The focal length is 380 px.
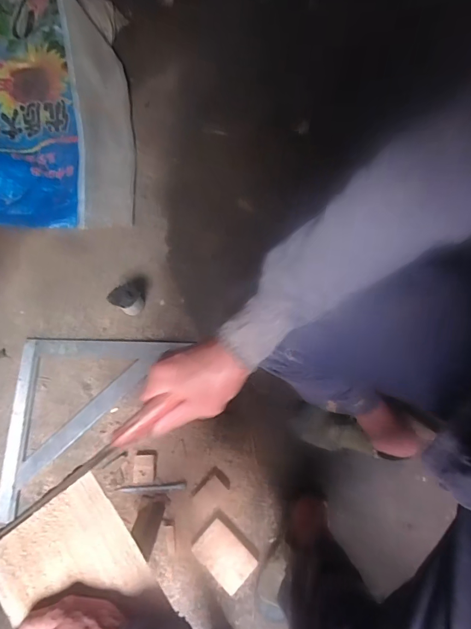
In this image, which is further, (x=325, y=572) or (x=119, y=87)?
(x=119, y=87)

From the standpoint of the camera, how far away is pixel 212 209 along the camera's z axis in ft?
3.285

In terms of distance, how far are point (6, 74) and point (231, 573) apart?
1.368m

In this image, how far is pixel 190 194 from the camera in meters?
1.016

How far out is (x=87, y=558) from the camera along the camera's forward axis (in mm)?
374

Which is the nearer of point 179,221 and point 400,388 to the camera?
point 400,388

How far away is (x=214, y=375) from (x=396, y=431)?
1.474 ft

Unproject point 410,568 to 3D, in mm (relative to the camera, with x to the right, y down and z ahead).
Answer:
(351, 508, 761)

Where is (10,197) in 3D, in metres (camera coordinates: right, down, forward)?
(-0.587, -0.305, 0.991)

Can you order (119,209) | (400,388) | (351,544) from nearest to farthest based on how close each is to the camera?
(400,388) → (351,544) → (119,209)

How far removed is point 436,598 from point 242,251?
0.770m

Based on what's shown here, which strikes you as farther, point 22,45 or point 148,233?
point 22,45

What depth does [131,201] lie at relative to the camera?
3.309 ft

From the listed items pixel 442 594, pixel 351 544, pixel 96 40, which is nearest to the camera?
pixel 442 594

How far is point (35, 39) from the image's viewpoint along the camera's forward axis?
1.055m

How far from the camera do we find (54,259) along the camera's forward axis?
96.3cm

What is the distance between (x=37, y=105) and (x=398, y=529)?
4.464ft

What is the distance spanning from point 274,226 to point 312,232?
0.611 m

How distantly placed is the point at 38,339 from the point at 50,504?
24.20 inches

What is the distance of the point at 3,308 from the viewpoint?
0.935 m

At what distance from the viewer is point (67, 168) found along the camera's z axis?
101.4 centimetres

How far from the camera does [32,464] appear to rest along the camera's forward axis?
846mm

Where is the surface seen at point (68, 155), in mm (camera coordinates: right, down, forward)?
(-449, -427, 1022)
